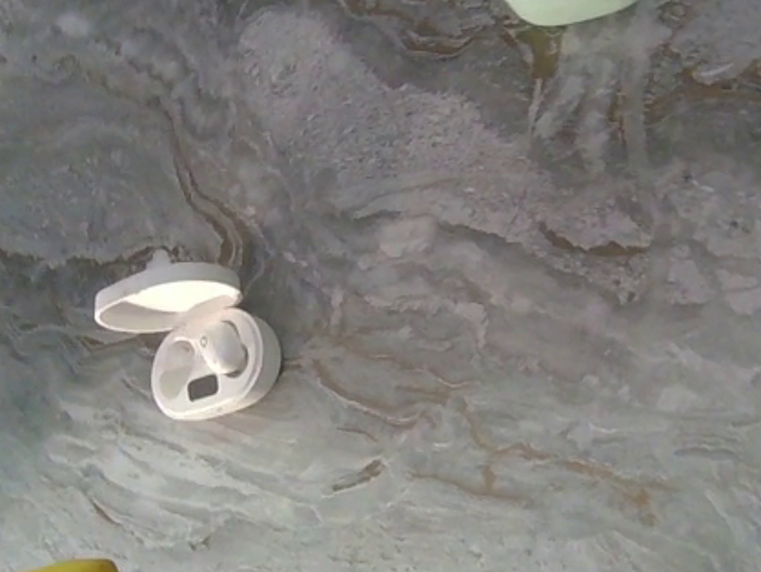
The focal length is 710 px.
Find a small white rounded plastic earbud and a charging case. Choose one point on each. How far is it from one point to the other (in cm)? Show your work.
Small white rounded plastic earbud: at (219, 345), depth ≈ 27.4 cm
Charging case: at (179, 299), depth ≈ 28.6 cm
Difference across the image ≈ 2.7 cm
Depth difference = 28.6 - 27.4 = 1.2 cm
Distance = √(difference across the image² + depth difference²) = √(2.7² + 1.2²) = 3.0 cm
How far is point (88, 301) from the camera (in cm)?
35.0
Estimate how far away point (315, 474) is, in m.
0.273
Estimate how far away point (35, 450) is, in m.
0.345
